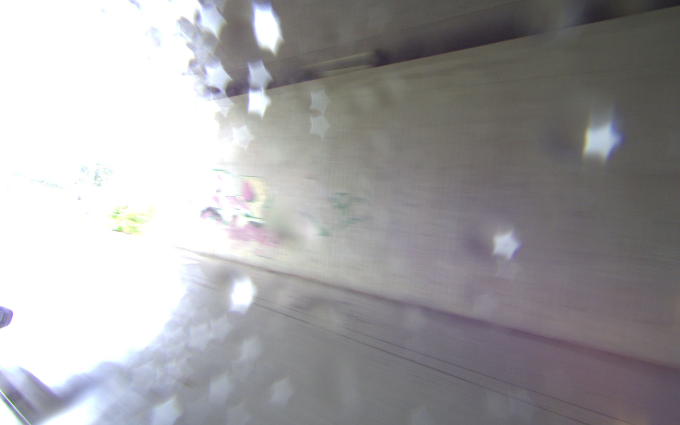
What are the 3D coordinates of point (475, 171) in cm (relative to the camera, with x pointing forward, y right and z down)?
(555, 213, -77)

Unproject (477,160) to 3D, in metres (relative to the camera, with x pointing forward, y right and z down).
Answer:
(5.54, 2.15, -0.93)

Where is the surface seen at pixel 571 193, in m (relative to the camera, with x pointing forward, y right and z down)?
(4.90, 3.23, -0.38)

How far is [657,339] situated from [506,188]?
256cm

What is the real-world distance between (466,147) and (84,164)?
8477 cm

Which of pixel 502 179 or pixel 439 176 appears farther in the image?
pixel 439 176

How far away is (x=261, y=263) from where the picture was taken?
307 inches

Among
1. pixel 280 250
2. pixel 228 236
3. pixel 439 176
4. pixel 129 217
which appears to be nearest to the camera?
pixel 439 176

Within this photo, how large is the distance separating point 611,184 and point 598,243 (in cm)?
78

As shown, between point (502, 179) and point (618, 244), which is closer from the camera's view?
point (618, 244)

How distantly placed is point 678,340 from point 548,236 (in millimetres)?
1817

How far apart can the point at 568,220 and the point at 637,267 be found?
954mm

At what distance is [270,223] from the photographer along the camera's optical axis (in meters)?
7.75

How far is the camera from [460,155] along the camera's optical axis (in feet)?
18.6

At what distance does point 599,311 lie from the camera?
4677 mm

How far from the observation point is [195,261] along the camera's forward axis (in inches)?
302

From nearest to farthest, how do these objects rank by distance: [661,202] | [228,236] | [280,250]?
[661,202], [280,250], [228,236]

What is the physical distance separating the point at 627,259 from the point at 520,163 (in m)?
1.81

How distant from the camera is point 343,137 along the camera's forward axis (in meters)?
6.84

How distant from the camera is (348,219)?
22.0 ft

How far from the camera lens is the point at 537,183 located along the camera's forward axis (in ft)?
16.8

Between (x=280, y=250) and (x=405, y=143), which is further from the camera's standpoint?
(x=280, y=250)

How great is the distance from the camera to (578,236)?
190 inches
